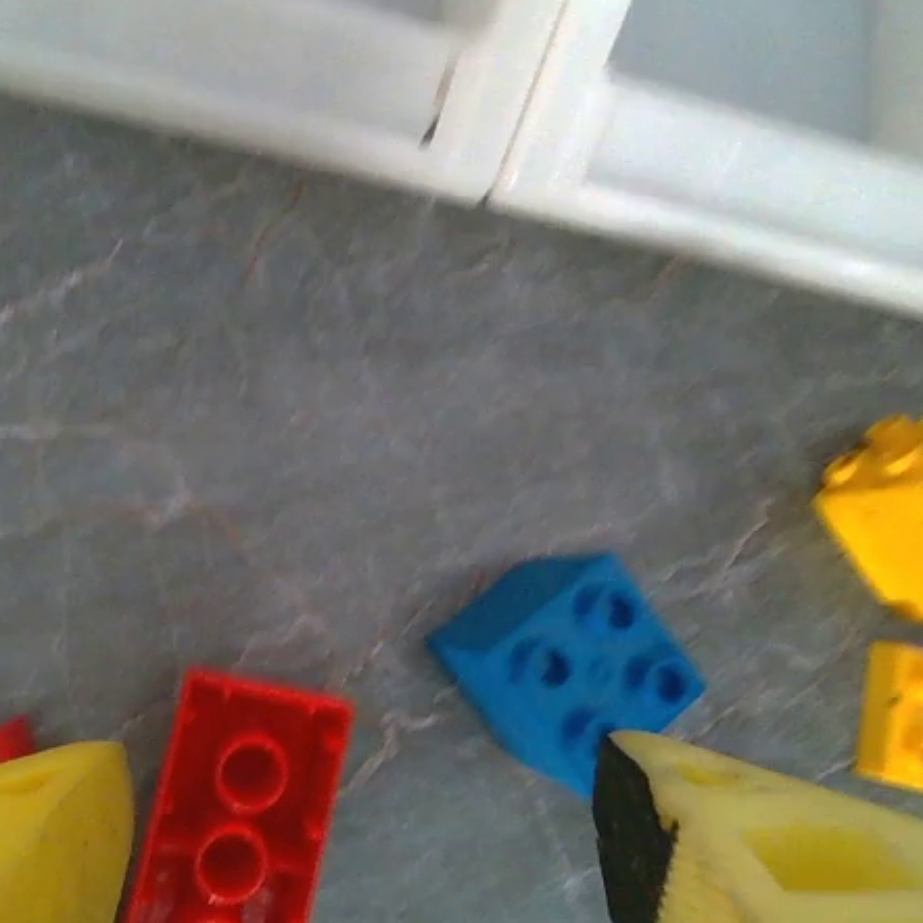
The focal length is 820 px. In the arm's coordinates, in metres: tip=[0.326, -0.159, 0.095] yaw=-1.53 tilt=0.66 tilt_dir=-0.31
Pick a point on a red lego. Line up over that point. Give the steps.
Red lego: at (247, 790)
Spot straight below the gripper: (279, 714)
Gap right in the picture ≈ -0.006 m
Gap up in the picture ≈ -0.014 m
Picture right, in the arm's axes = (cos(yaw), sin(yaw)) = (cos(-1.53), sin(-1.53)) = (0.041, -0.999)
Picture up, in the arm's axes = (-sin(yaw), cos(yaw)) = (0.999, 0.041)
Move = gap right × picture right + gap up × picture up = -0.006 × (0.041, -0.999) + (-0.014) × (0.999, 0.041) = (-0.014, 0.005) m
New position = tip + move = (0.326, -0.159) + (-0.014, 0.005) = (0.312, -0.154) m
Length of the move = √((-0.014)² + 0.005²) = 0.015 m
Already lined up (within 0.02 m)? 0.015 < 0.02, so yes
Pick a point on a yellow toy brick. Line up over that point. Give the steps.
Yellow toy brick: at (921, 504)
Spot straight below the gripper: (279, 714)
Gap right in the picture ≈ 0.140 m
Gap up in the picture ≈ 0.039 m
Picture right, in the arm's axes = (cos(yaw), sin(yaw)) = (cos(-1.53), sin(-1.53)) = (0.041, -0.999)
Picture up, in the arm's axes = (-sin(yaw), cos(yaw)) = (0.999, 0.041)
Move = gap right × picture right + gap up × picture up = 0.140 × (0.041, -0.999) + 0.039 × (0.999, 0.041) = (0.045, -0.138) m
New position = tip + move = (0.326, -0.159) + (0.045, -0.138) = (0.371, -0.297) m
Length of the move = √(0.045² + (-0.138)²) = 0.145 m
Already lined up (within 0.02 m)? 0.145 ≥ 0.02, so no
